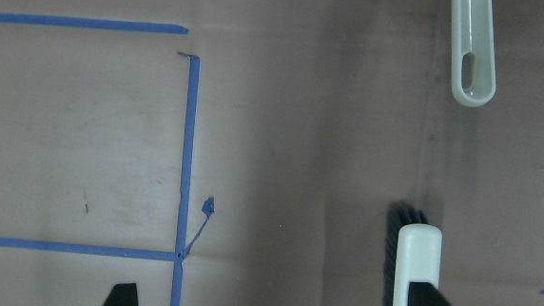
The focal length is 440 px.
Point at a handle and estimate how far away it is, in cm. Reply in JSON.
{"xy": [473, 55], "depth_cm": 36.7}
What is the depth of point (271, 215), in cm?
45.8
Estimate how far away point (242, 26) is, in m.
0.447
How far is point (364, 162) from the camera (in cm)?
45.1
